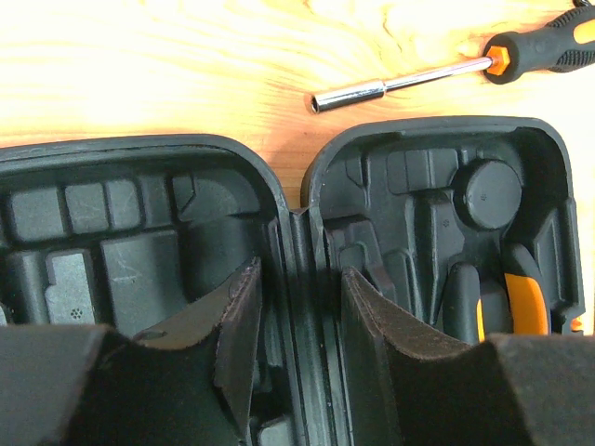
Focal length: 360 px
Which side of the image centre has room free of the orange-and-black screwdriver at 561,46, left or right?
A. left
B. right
A
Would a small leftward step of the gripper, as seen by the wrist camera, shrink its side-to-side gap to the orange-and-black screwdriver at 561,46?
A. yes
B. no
B
